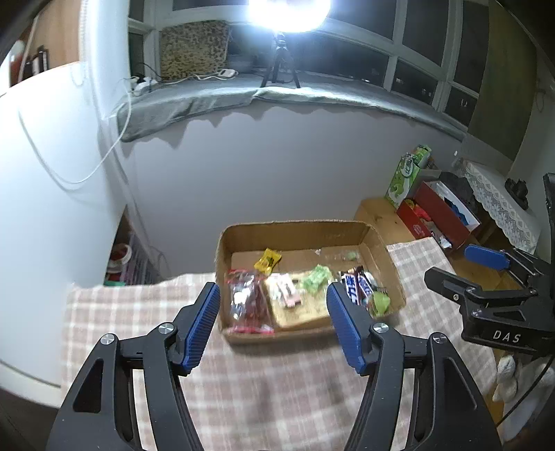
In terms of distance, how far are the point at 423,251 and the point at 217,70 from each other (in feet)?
3.945

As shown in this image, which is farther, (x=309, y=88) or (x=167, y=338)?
(x=309, y=88)

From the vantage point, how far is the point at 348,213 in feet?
3.176

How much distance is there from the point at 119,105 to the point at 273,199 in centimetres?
65.0

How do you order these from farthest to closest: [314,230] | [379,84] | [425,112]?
[379,84], [425,112], [314,230]

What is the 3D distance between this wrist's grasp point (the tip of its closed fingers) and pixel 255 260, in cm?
22.4

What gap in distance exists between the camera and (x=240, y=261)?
35.0 centimetres

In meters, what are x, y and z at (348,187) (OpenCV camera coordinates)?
(0.313, -0.178, 0.845)

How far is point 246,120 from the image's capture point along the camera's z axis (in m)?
0.553

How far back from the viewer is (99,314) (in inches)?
9.87

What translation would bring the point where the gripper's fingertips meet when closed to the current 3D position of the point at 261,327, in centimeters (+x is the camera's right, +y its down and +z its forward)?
(-1.5, 8.3, 11.1)

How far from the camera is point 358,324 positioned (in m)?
0.080

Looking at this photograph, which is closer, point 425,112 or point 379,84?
point 425,112

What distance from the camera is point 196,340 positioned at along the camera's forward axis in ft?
0.251

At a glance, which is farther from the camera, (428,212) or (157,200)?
(428,212)

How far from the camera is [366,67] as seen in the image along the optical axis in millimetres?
1080

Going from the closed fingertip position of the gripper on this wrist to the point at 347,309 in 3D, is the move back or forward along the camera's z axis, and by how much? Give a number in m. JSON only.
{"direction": "back", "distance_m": 0.040}

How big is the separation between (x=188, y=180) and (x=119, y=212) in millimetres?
261

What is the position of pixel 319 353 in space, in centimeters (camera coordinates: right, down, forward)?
(6.4, 17.2, 26.0)

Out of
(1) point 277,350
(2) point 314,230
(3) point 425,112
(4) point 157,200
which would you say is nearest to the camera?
(1) point 277,350

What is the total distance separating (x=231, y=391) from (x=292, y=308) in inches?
5.63

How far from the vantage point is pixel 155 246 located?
81.8 centimetres

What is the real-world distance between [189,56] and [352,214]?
1198 mm

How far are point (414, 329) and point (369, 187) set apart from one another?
0.720m

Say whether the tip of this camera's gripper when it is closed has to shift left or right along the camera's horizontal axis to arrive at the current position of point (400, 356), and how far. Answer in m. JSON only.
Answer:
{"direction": "right", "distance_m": 0.046}

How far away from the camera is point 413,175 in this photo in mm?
741

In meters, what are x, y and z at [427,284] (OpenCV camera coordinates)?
(0.122, 0.043, 0.134)
